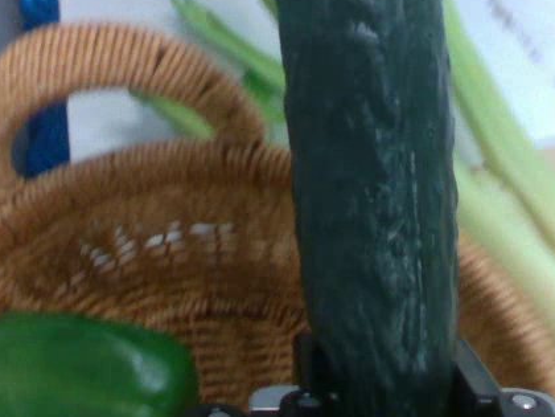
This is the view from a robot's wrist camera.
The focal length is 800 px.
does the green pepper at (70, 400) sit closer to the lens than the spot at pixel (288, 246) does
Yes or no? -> Yes.
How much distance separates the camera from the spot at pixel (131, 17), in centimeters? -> The spot at pixel (131, 17) sits about 41.2 centimeters away.
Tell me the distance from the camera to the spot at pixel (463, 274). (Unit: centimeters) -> 25.2 centimeters from the camera.
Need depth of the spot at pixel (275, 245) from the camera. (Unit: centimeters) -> Approximately 31.8 centimeters.
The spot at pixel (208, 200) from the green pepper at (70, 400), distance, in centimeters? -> 8.8 centimeters or so.
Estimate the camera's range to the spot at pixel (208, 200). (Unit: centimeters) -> It's roughly 30.2 centimeters from the lens.
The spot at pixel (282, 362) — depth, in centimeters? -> 32.5 centimeters.
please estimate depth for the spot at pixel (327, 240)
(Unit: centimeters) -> About 15.2 centimeters from the camera.
